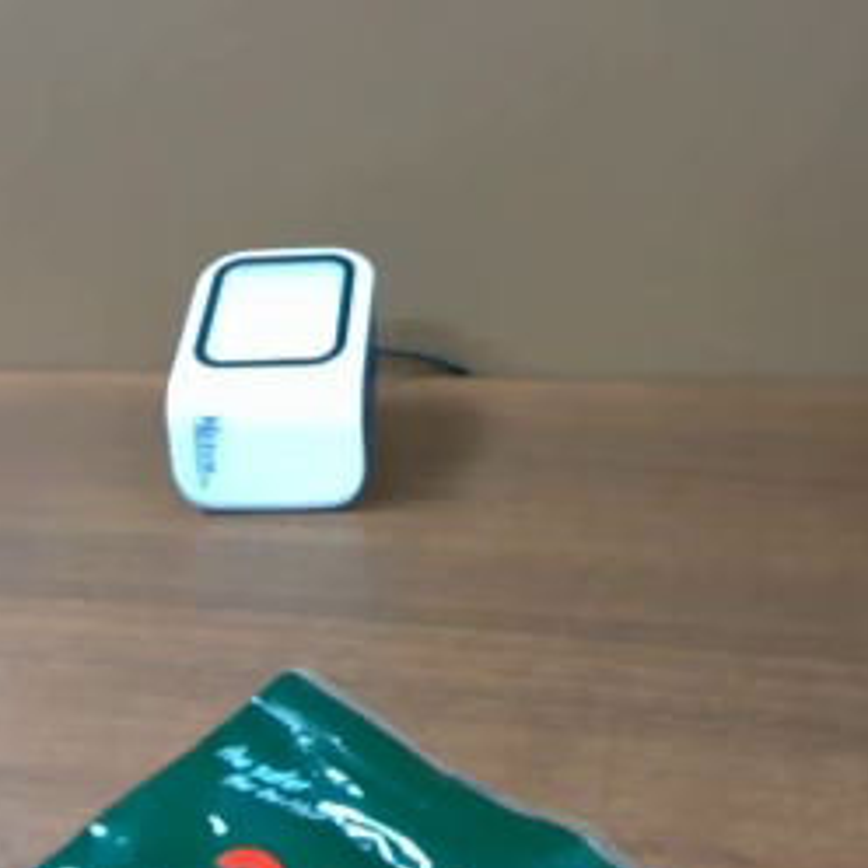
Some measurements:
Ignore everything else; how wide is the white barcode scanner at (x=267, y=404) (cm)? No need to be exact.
Probably around 9 centimetres.

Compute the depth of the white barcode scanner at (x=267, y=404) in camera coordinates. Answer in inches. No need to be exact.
About 20 inches from the camera.

